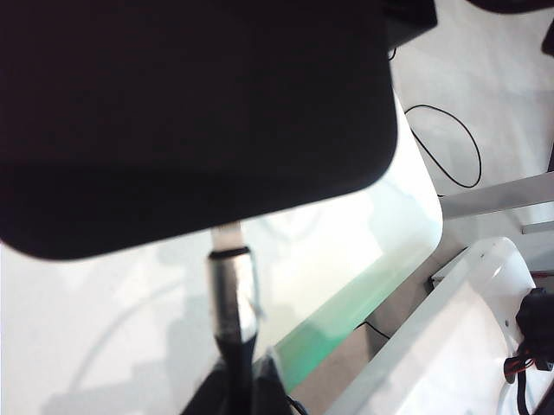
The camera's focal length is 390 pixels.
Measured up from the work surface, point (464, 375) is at 7.4 cm.
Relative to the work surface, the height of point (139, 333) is 0.0 cm.
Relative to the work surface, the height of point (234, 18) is 18.6 cm.
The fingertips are 15.1 cm off the work surface.
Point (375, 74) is 19.2 cm above the work surface.
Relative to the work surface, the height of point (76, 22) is 18.0 cm.
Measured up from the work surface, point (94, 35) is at 18.0 cm.
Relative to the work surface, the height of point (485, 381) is 7.5 cm.
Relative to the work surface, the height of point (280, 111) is 18.5 cm.
